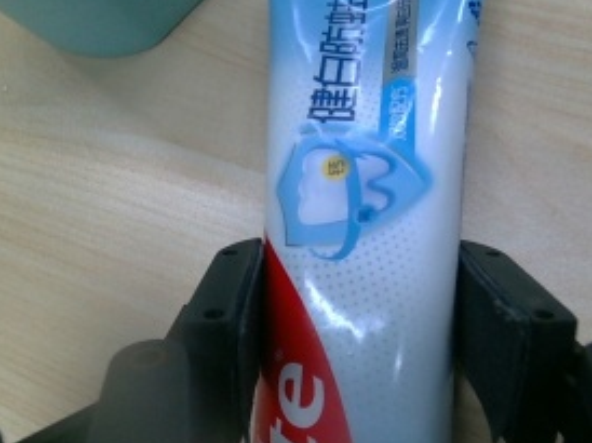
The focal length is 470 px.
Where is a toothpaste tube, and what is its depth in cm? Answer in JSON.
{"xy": [370, 48], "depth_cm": 8.6}
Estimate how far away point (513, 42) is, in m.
0.120
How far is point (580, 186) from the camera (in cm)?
11.2
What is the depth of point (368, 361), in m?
0.078
